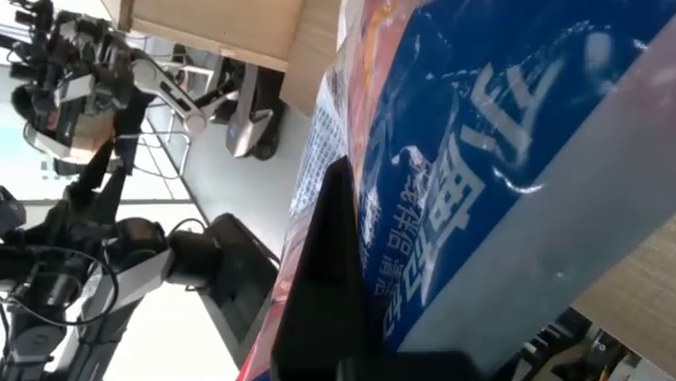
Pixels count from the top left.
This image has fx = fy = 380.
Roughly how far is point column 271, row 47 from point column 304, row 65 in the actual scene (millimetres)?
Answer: Roughly 81 mm.
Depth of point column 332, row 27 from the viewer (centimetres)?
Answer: Its depth is about 57.2 cm.
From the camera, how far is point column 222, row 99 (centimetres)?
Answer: Close to 191.7 cm.
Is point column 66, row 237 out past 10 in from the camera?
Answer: yes
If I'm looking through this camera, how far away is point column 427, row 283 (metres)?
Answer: Roughly 0.063 m from the viewpoint.
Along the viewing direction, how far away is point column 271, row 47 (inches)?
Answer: 26.1 in from the camera.
